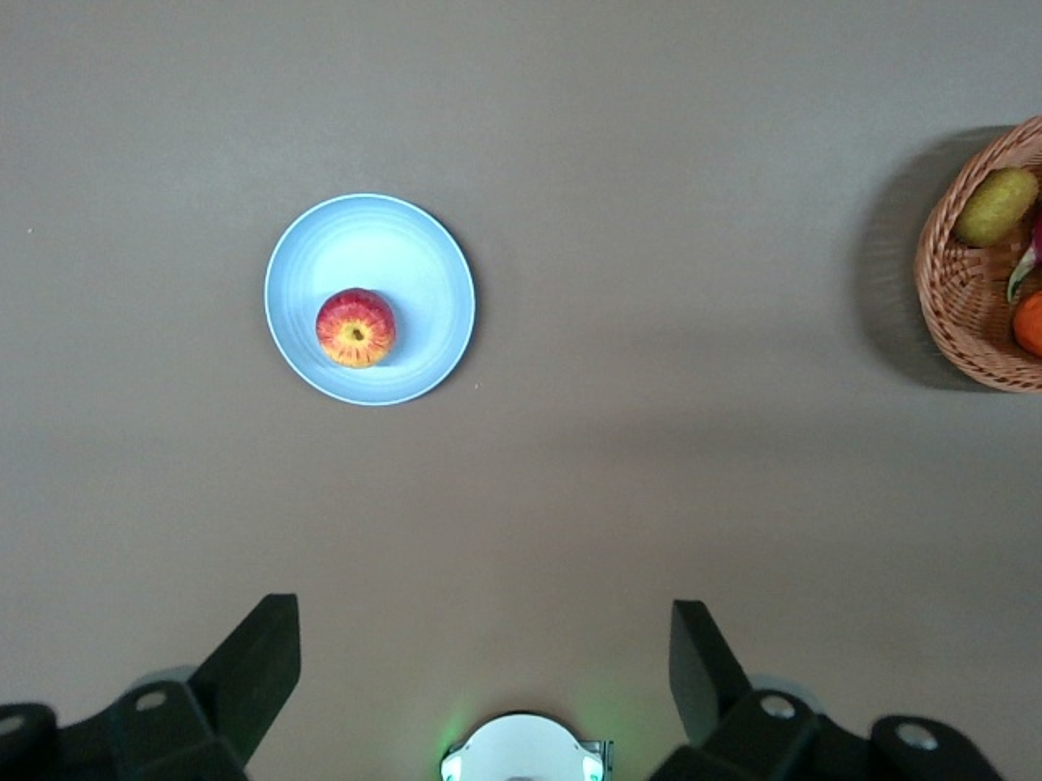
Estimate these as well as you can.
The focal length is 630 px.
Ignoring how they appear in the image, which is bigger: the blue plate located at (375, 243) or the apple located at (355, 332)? blue plate
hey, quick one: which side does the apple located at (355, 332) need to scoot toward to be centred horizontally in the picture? right
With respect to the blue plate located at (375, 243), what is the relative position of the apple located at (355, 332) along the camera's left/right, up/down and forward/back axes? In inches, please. 0.3 to the left, 3.5 down, 1.5 back
